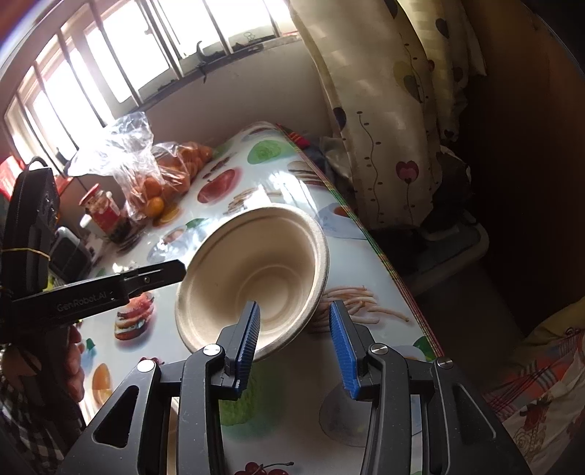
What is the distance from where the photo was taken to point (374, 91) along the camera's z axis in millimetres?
277

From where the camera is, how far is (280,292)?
0.19 m

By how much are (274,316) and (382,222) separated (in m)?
0.32

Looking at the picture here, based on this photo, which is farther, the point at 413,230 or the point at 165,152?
the point at 413,230

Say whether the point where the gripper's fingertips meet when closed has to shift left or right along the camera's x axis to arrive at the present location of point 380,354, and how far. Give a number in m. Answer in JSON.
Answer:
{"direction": "right", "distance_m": 0.032}

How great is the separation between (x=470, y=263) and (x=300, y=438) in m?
0.62

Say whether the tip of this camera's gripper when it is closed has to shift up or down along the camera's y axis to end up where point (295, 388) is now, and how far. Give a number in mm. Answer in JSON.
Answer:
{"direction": "down", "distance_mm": 64}

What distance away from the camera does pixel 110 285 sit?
0.314 feet

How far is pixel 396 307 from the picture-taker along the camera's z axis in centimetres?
15.5

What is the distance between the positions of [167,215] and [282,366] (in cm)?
35.3

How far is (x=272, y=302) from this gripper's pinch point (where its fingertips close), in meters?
0.06

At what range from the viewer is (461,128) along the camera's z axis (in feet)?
1.66

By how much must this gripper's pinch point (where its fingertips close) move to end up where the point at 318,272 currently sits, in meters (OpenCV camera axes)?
(0.014, -0.023, 0.002)

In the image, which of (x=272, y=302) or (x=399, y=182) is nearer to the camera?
(x=272, y=302)

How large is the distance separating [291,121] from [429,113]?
14.65 inches

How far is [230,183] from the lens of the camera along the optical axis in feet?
1.16

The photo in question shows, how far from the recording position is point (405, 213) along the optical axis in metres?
0.38

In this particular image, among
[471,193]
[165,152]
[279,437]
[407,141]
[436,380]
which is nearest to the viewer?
[436,380]

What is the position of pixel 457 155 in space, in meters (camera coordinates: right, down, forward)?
(0.554, -0.314, 0.556)

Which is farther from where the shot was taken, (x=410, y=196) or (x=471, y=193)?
(x=471, y=193)

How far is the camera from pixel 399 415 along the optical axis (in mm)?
46

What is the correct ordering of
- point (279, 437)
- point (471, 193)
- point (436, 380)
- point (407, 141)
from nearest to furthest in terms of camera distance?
point (436, 380)
point (279, 437)
point (407, 141)
point (471, 193)

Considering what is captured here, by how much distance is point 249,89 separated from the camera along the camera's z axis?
1.545ft

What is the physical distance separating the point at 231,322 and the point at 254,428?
94 mm

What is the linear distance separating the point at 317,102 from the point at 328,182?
395 millimetres

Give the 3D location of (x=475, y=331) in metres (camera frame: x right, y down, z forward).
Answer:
(0.490, 0.220, 0.425)

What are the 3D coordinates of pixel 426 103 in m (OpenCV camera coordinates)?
(0.234, -0.255, 0.280)
